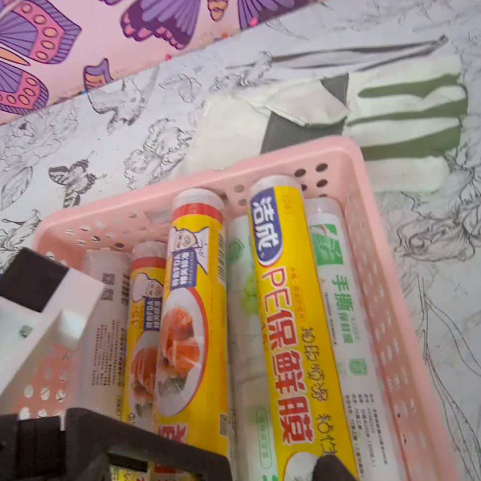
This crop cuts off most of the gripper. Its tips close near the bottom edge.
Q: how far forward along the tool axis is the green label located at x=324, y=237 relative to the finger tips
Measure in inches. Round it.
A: 6 in
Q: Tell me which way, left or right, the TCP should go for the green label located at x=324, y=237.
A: right
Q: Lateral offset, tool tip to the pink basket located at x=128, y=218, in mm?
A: 72 mm left
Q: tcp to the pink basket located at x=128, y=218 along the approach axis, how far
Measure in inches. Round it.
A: 8 in
